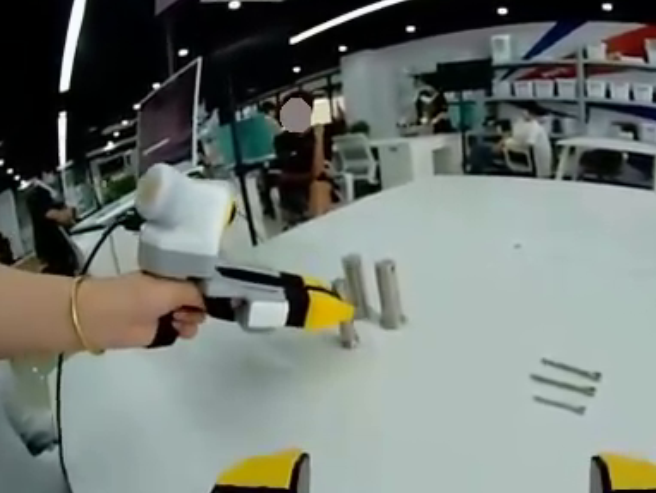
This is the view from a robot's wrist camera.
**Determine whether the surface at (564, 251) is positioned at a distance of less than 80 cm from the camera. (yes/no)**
Yes.

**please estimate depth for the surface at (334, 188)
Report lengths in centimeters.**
254.3 cm.

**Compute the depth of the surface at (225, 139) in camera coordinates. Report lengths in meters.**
1.955 m.

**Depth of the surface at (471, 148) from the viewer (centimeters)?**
405.5 cm.

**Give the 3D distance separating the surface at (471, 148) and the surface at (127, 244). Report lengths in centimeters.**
378.7 cm.

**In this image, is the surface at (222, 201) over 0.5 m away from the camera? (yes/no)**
No.

